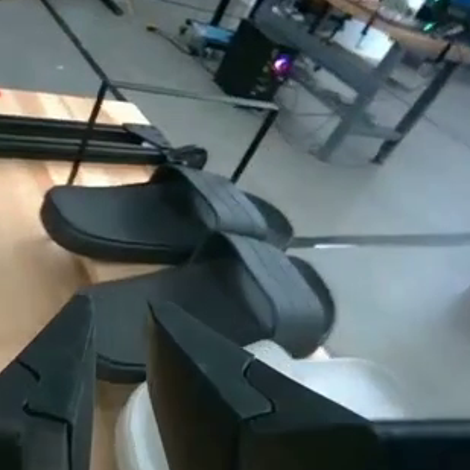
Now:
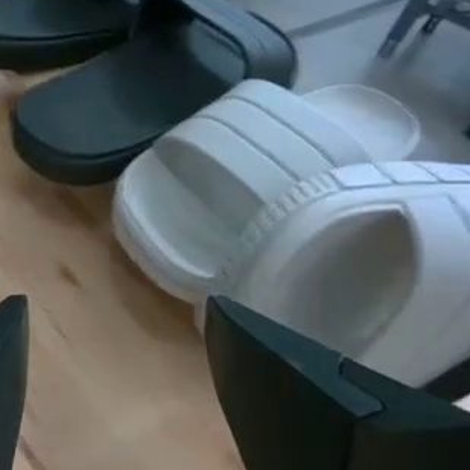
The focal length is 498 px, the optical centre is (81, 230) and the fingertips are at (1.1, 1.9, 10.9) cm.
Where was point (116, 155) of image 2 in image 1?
[138, 368]
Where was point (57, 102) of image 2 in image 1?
[108, 302]
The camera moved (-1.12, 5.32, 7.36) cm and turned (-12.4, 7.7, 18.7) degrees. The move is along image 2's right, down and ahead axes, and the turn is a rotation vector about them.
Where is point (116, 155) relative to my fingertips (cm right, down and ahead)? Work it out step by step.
Same point in image 1: (138, 368)
Lens distortion: small
Corrected for the turn = (138, 368) rotated by (12.4, -7.7, -18.7) degrees = (93, 244)
Shift in y = 244 − 155 = 89 px
Pixels from centre = 244 − 230 = 14 px
Depth = (focal length × move down − pixels from centre × move ahead) / shift = (498 × 5.32 − 14 × 7.36) / 89 = (2649.36 − 103.04) / 89 = 2546.32 / 89 = 28.6 cm
Right of the camera = (x − centre x) × depth / focal length = (116 − 81) × 28.6 / 498 = 2.0 cm
Down from the camera = (y − centre y) × depth / focal length = (155 − 230) × 28.6 / 498 = -4.3 cm
Offset = (right, down, depth) − fingertips = (2.0, -4.3, 28.6) − (1.1, 1.9, 10.9) = (0.9, -6.2, 17.7) cm
Would closing now pinch that exact spot? no
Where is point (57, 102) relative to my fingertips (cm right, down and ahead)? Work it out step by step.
Same point in image 1: (108, 302)
Lens distortion: small
Corrected for the turn = (108, 302) rotated by (12.4, -7.7, -18.7) degrees = (46, 194)
Shift in y = 194 − 102 = 92 px
Pixels from centre = 194 − 230 = -36 px
Depth = (focal length × move down − pixels from centre × move ahead) / shift = (498 × 5.32 − (-36) × 7.36) / 92 = (2649.36 − (-264.96)) / 92 = 2914.32 / 92 = 31.7 cm
Right of the camera = (x − centre x) × depth / focal length = (57 − 81) × 31.7 / 498 = -1.5 cm
Down from the camera = (y − centre y) × depth / focal length = (102 − 230) × 31.7 / 498 = -8.1 cm
Offset = (right, down, depth) − fingertips = (-1.5, -8.1, 31.7) − (1.1, 1.9, 10.9) = (-2.6, -10.0, 20.8) cm
Would closing now pinch that exact spot? no
